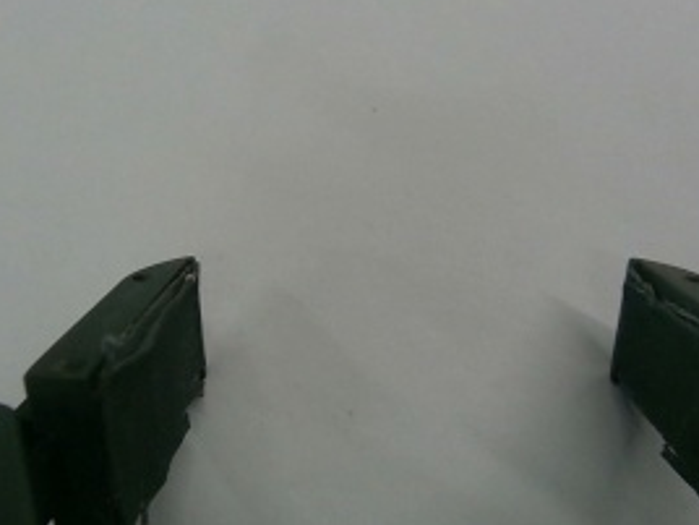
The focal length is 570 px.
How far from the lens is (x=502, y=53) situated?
14.5 cm

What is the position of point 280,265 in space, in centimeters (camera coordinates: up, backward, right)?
(-0.1, -12.0, -1.5)

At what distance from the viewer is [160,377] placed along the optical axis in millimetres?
76

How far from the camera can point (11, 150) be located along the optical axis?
131 millimetres

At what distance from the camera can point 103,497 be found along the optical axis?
2.52 inches

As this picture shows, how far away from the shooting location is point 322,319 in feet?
0.380

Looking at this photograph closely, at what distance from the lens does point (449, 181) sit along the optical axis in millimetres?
128

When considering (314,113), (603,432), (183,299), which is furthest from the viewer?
(314,113)

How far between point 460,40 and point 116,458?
0.419 feet

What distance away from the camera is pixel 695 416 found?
7.6 cm

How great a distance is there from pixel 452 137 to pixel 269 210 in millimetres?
46

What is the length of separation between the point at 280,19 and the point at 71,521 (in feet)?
0.423

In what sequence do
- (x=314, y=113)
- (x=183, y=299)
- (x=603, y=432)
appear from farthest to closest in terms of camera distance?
(x=314, y=113) > (x=603, y=432) > (x=183, y=299)

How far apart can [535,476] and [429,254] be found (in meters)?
0.048

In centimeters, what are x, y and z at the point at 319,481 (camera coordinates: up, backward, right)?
(-4.0, -10.3, -0.5)

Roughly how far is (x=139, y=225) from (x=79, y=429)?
0.216 feet

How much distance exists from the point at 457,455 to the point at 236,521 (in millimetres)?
42

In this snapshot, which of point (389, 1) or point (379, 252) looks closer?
point (379, 252)

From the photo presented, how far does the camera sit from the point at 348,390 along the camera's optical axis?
0.362 feet

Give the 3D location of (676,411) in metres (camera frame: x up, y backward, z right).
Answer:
(-0.021, -0.080, 0.047)

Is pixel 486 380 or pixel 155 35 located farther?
pixel 155 35

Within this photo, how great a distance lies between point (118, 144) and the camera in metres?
0.132
